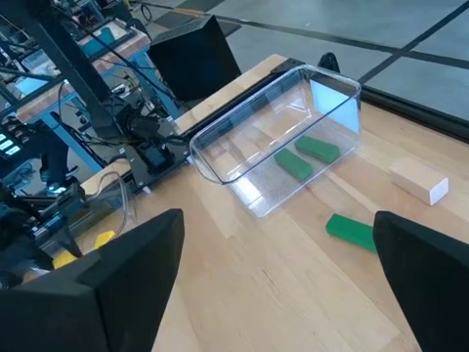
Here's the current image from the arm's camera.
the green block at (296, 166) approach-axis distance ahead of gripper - 32.6 centimetres.
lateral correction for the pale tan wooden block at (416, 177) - Right.
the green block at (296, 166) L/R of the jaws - Right.
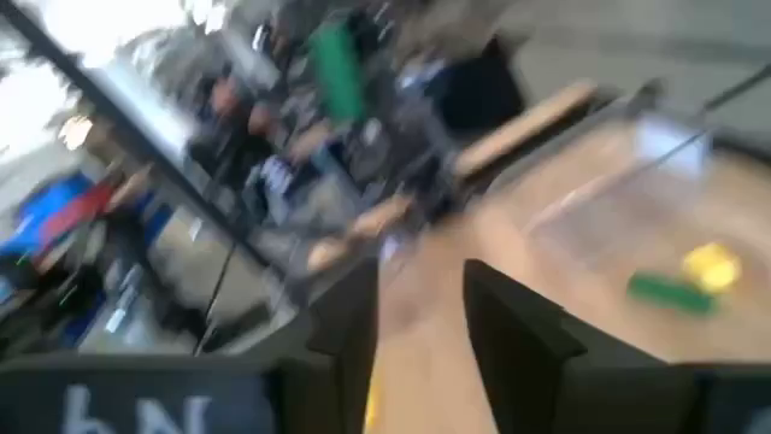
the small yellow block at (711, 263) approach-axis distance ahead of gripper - 25.0 centimetres.
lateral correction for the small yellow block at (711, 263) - Right.
